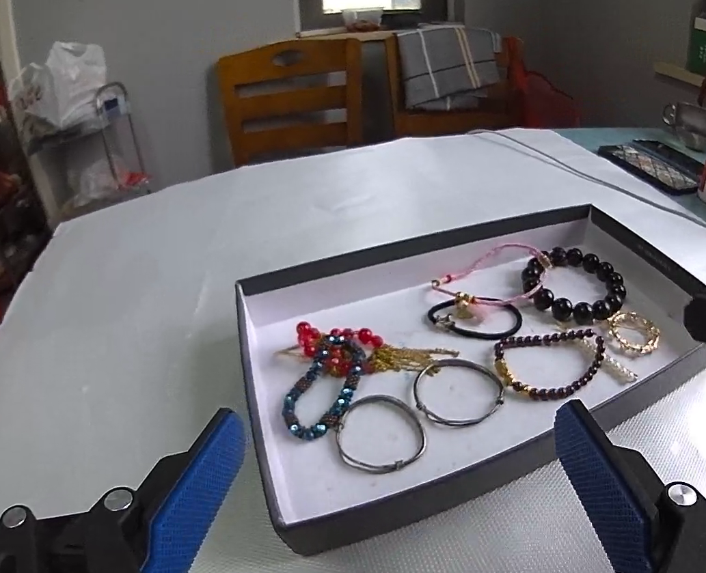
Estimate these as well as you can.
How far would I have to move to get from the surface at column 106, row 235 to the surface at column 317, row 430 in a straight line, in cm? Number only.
39.9
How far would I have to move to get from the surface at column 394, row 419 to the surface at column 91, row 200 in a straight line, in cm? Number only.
106.6
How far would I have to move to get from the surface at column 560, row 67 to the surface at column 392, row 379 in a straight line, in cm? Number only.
133.4
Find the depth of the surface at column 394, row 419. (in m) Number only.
0.215
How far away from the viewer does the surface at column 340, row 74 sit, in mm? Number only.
1122
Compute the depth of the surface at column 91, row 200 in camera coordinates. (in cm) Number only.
94.4
